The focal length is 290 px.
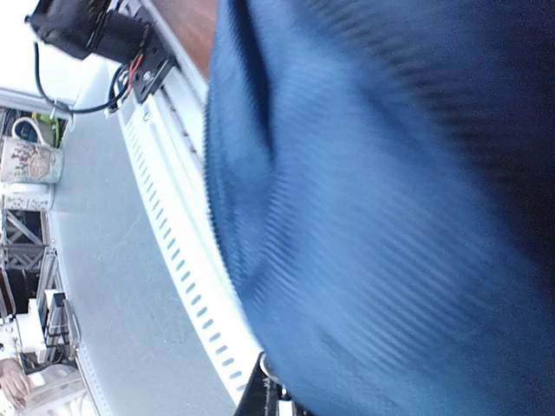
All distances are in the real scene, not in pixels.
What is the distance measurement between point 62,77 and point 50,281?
0.454 metres

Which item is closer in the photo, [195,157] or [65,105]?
[195,157]

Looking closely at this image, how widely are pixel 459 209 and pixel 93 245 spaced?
0.431 m

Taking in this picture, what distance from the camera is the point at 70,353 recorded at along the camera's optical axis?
42.8 centimetres

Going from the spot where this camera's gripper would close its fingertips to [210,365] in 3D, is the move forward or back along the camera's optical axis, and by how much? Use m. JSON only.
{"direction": "forward", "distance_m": 0.116}

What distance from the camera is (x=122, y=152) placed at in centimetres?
31.4

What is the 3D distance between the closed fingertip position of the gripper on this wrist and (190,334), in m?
0.161

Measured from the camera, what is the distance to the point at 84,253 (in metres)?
0.380

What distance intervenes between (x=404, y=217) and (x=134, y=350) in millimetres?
334

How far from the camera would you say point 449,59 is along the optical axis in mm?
59

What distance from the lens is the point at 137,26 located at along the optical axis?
283 millimetres

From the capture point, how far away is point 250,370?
0.609 feet

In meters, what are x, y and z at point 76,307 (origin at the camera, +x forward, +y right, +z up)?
(0.411, -0.362, -0.178)

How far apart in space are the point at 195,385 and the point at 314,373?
204 mm

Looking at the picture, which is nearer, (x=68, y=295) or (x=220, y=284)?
(x=220, y=284)

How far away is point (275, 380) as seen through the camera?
0.230ft

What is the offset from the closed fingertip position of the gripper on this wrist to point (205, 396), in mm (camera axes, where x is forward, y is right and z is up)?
(117, -67, -108)

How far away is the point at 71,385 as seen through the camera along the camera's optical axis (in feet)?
1.695

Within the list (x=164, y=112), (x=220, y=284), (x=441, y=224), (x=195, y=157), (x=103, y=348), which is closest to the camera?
(x=441, y=224)

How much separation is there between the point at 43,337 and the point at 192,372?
0.633 meters

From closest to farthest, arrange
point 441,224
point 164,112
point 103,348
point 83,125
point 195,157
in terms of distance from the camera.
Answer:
point 441,224 → point 195,157 → point 164,112 → point 103,348 → point 83,125

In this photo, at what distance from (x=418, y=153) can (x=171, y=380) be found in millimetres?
288

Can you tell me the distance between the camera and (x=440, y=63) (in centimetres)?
6.0

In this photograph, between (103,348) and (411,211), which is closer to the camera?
(411,211)

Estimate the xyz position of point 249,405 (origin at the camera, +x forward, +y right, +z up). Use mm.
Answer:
(60, -8, -49)

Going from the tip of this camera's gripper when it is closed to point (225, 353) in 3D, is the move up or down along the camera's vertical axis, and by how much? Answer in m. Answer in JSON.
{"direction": "down", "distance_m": 0.056}

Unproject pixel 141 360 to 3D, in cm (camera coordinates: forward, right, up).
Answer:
(27.1, -15.6, -17.1)
